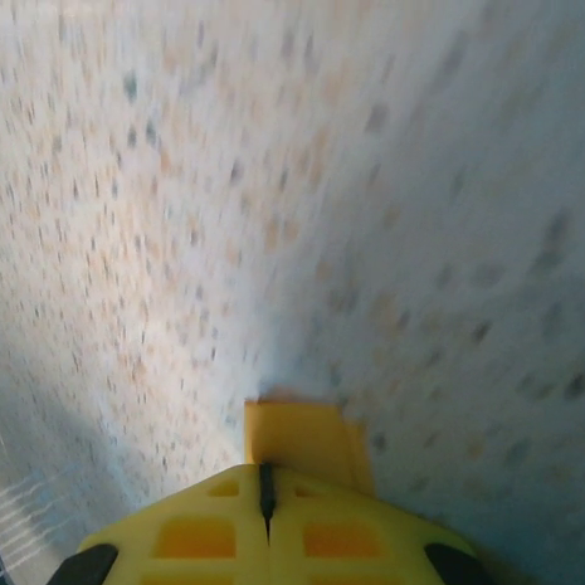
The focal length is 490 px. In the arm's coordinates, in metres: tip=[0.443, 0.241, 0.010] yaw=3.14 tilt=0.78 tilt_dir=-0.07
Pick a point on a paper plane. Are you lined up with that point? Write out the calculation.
Paper plane: at (301, 442)
Where the gripper would land if it went straight down: (277, 484)
Gap right in the picture ≈ 0.006 m
Gap up in the picture ≈ 0.014 m
Picture right, in the arm's axes = (cos(yaw), sin(yaw)) = (cos(3.14), sin(3.14)) = (-1.000, 0.002)
Picture up, in the arm's axes = (-sin(yaw), cos(yaw)) = (-0.002, -1.000)
Move = gap right × picture right + gap up × picture up = 0.006 × (-1.000, 0.002) + 0.014 × (-0.002, -1.000) = (-0.006, -0.014) m
New position = tip + move = (0.443, 0.241) + (-0.006, -0.014) = (0.437, 0.227) m
Length of the move = √((-0.006)² + (-0.014)²) = 0.015 m
Lined up (within 0.02 m)? 0.015 < 0.02, so yes
